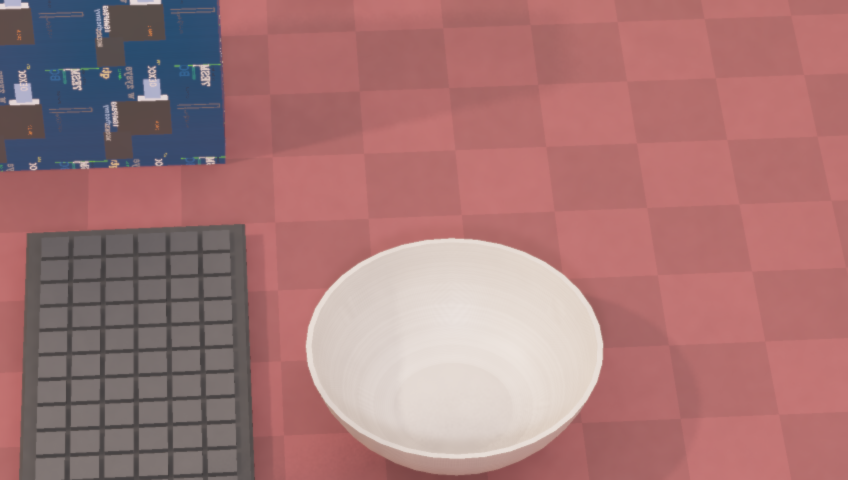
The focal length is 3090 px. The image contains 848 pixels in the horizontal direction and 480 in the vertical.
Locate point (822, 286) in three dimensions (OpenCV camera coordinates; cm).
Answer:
(23.6, 2.8, 183.0)

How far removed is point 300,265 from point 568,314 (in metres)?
0.179

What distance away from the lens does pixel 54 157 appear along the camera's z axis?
6.185 feet

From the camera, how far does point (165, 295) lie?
5.898 ft

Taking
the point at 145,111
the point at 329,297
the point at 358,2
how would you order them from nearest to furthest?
the point at 329,297 → the point at 145,111 → the point at 358,2

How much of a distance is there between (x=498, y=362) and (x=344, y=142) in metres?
0.209

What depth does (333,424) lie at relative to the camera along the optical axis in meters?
1.752

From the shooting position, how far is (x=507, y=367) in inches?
69.90

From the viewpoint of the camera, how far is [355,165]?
6.229ft

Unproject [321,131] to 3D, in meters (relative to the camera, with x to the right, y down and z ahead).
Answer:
(-0.064, -0.067, 1.919)

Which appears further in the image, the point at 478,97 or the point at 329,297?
the point at 478,97

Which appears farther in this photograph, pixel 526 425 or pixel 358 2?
pixel 358 2

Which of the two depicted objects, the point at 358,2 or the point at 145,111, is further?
the point at 358,2

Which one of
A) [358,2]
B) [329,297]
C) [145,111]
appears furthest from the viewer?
[358,2]

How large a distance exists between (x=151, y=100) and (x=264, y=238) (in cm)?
10.7

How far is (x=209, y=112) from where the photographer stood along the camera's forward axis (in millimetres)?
1866

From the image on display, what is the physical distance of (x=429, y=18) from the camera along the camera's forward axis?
6.540 ft

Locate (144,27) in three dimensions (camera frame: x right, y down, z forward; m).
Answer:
(-0.164, -0.125, 1.814)

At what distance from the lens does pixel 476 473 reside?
1695mm

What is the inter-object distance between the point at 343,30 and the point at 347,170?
0.421 feet

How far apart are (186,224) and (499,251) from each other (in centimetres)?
20.8

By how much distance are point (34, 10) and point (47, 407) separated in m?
0.237

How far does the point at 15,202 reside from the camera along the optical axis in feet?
6.148
